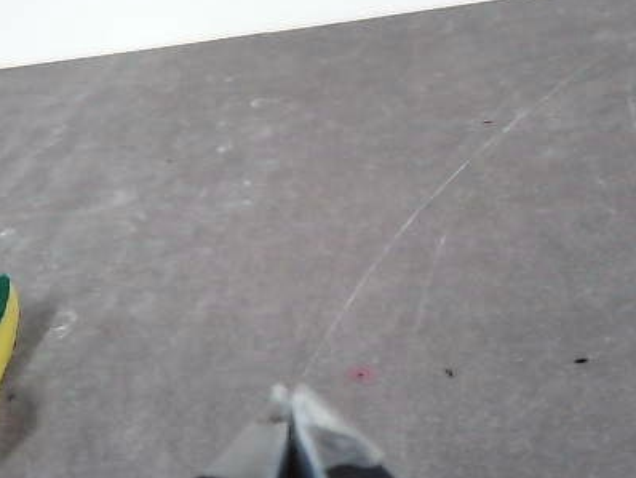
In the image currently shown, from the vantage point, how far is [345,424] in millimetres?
283

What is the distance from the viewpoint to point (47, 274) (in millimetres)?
409

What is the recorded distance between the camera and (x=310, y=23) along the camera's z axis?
761 millimetres

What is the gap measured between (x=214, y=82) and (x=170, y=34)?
0.15 meters

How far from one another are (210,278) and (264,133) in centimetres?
18.7

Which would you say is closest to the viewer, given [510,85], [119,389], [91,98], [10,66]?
[119,389]

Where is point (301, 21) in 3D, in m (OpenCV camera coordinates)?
(-0.018, -0.226, 0.761)

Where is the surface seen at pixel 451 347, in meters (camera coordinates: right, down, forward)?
(0.058, 0.047, 0.313)

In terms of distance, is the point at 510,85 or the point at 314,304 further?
the point at 510,85

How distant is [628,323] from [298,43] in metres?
0.48

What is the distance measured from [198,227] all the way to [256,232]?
1.53 inches

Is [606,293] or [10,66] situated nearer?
[606,293]

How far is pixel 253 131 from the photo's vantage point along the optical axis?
0.54m

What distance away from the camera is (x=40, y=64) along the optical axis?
777 mm

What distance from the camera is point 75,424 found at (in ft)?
0.99

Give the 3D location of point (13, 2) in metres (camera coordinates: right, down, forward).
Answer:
(-0.316, -0.246, 0.753)

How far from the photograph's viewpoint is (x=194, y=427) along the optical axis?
29.3 centimetres

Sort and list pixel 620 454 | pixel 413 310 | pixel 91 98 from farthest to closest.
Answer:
pixel 91 98 → pixel 413 310 → pixel 620 454

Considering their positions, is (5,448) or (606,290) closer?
(5,448)

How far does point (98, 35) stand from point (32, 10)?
0.07 meters

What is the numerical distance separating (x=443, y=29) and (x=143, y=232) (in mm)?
389

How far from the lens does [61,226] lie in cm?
45.7

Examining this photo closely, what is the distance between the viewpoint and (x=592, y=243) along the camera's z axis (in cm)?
36.5
